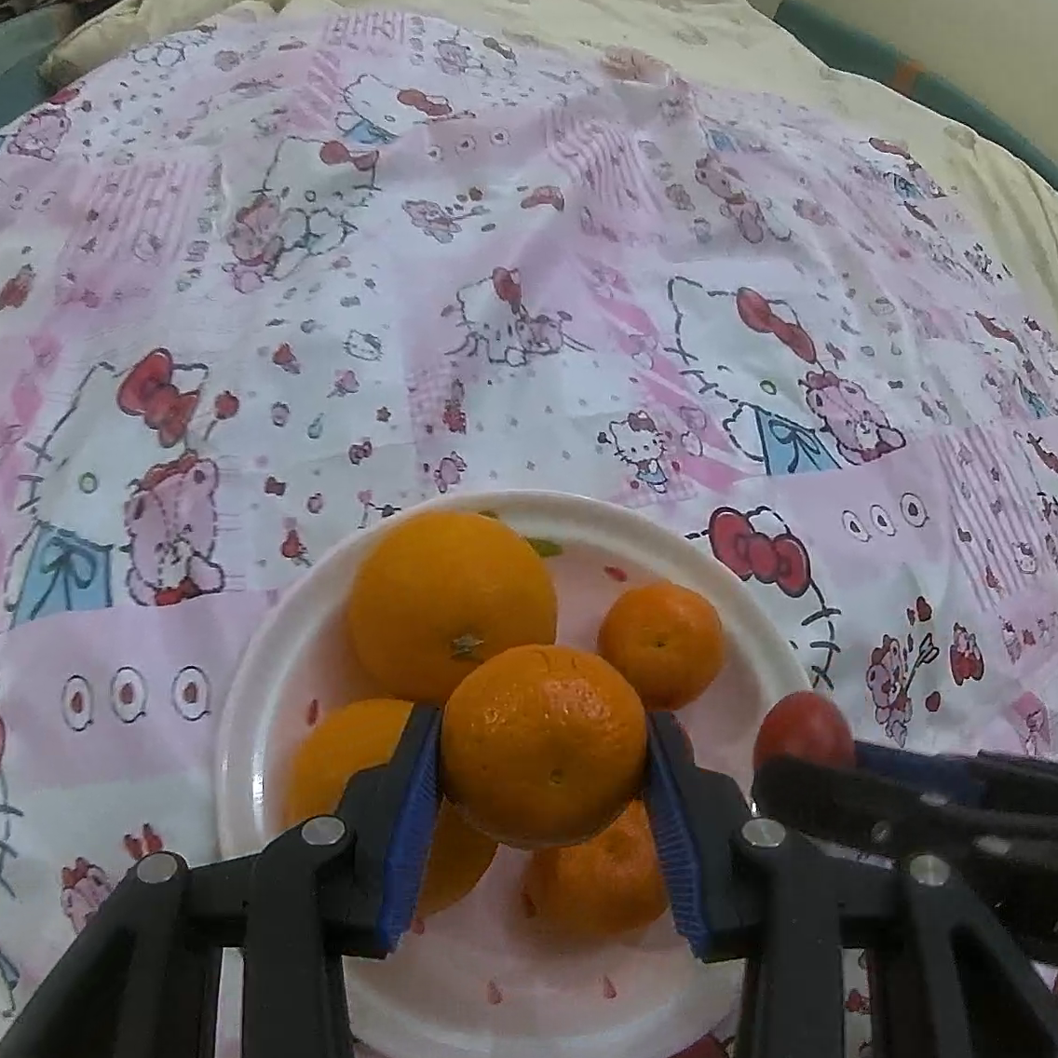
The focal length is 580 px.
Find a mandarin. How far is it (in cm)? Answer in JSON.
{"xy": [452, 588], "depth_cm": 15.3}
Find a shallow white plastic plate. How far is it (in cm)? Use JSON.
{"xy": [472, 999], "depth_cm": 14.0}
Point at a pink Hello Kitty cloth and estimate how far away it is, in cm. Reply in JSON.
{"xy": [281, 285], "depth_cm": 23.7}
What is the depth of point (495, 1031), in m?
0.130
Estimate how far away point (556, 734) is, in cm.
10.0
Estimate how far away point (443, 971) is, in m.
0.146
